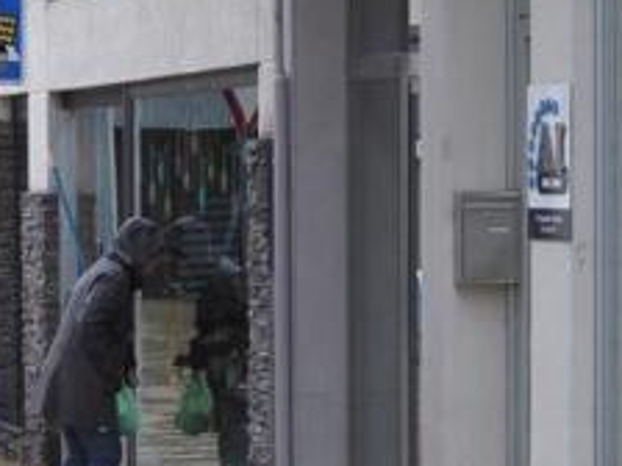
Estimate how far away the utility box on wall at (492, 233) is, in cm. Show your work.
Edge pixels: (488, 190), (488, 289)
Physical size ≈ 35.4 cm
Size in pixels = 289 - 190 = 99 px
Focal length ≈ 3050 px
Distance = focal length · physical size / size in pixels = 3050 · 35.4 / 99 = 1090.6 cm
